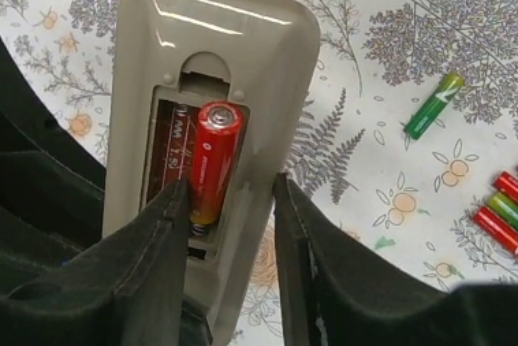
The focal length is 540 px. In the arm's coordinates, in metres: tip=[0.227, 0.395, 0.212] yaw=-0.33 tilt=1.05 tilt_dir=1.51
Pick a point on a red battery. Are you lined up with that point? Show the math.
Red battery: pixel (219, 121)
Spot straight below the gripper: (231, 192)
Offset right in the image ≈ 0.009 m (measured in the arm's xy plane; from this camera angle, the point appears left of the landing spot)
Offset up in the image ≈ 0.017 m
Image right, in the arm's axes = (cos(yaw), sin(yaw)) = (cos(-0.33), sin(-0.33)) = (0.946, -0.324)
Image up, in the arm's axes = (-sin(yaw), cos(yaw)) = (0.324, 0.946)
Move = offset right * image right + offset up * image up = 0.009 * (0.946, -0.324) + 0.017 * (0.324, 0.946) = (0.014, 0.013) m
Target = tip + move = (0.227, 0.395) + (0.014, 0.013) = (0.241, 0.408) m
Length of the move = sqrt(0.014^2 + 0.013^2) = 0.019 m
Lined up (within 0.02 m)? 0.019 < 0.02, so yes
